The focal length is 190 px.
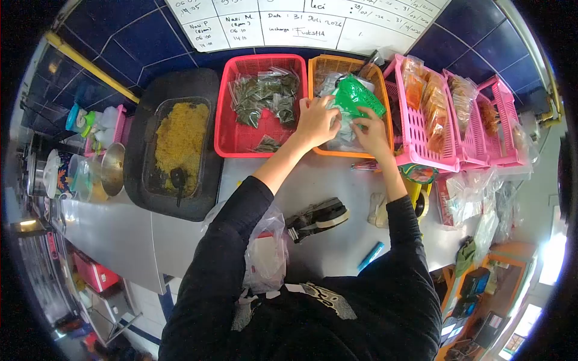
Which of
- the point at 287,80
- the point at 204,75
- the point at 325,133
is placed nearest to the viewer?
the point at 325,133

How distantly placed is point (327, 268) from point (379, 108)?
0.470 metres

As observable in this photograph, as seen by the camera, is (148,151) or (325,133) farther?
(148,151)

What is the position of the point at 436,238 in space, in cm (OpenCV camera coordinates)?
(61.0, 24.7, 56.3)

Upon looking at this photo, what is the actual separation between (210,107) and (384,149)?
0.442 meters

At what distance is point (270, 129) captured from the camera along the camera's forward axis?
52.2 cm

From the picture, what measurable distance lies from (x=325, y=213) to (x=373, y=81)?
416 millimetres

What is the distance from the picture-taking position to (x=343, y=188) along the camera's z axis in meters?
0.526

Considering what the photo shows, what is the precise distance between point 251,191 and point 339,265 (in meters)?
0.368

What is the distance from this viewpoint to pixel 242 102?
0.479m

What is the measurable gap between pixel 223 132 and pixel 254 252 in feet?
0.973

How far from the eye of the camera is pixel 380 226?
1.605ft

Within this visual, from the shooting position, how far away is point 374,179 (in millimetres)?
516

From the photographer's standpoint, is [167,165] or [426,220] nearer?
[167,165]

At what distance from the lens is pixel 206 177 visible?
460mm

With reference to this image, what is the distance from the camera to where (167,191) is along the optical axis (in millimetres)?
448

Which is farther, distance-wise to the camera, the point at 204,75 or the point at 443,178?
the point at 443,178

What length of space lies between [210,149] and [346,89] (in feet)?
1.253

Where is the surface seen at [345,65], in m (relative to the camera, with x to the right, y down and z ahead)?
(0.163, -0.338, 0.456)

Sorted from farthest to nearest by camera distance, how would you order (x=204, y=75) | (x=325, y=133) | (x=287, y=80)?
1. (x=287, y=80)
2. (x=204, y=75)
3. (x=325, y=133)

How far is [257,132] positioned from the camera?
0.508 meters

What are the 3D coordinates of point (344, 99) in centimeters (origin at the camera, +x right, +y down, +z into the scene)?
(13.5, -19.8, 41.8)

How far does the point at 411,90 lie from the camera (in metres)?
0.365
